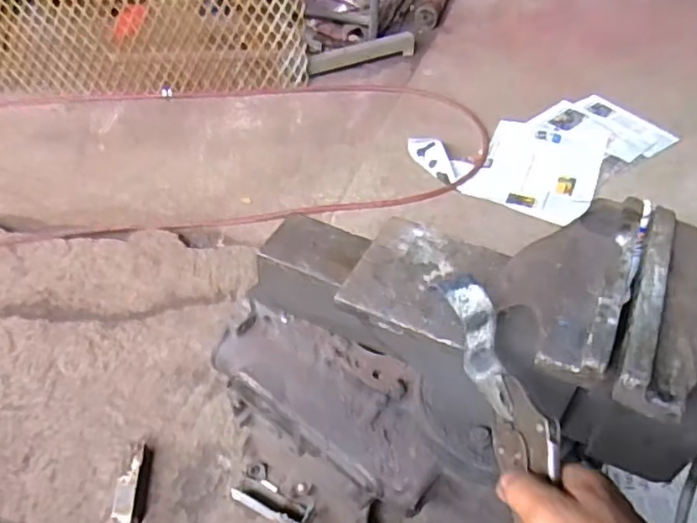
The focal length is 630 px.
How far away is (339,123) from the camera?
1.712 meters

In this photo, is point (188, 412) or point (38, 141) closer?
point (188, 412)

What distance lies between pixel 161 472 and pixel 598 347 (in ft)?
2.413

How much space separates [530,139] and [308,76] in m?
0.663

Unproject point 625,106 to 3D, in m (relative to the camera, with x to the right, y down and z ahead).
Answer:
(0.807, -0.453, 1.838)

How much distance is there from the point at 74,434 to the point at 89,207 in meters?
0.609

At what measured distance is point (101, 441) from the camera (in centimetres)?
99.0

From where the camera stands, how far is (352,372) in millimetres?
711

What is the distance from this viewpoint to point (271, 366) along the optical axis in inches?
30.01

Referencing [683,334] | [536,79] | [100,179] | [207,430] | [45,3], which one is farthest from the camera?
[536,79]

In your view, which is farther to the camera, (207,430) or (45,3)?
(45,3)

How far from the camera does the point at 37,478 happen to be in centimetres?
95.0

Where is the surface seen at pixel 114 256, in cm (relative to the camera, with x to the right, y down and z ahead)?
(-48.5, -1.0, 130.7)

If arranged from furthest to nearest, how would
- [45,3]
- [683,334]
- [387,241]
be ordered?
[45,3], [387,241], [683,334]

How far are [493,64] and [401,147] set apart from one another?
0.573 metres

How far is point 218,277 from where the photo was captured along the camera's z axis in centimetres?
126.2

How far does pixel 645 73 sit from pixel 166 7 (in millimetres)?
1398

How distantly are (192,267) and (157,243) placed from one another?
0.362 feet

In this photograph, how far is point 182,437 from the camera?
993 millimetres

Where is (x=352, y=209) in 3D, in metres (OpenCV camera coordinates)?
(0.010, -0.118, 1.439)

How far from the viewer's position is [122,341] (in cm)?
113.3

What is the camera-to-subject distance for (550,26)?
2132 mm
